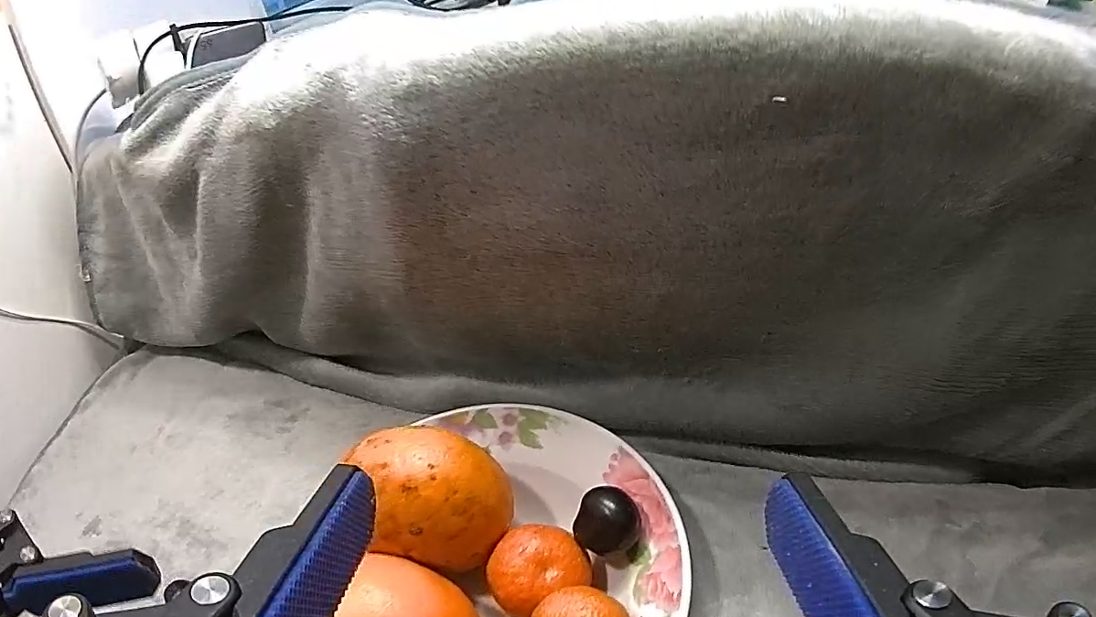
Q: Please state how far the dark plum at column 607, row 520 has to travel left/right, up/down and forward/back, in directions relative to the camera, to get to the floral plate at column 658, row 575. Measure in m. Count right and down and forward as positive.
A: (0.019, 0.021, -0.007)
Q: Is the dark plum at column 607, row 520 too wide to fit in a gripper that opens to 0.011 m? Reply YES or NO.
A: YES
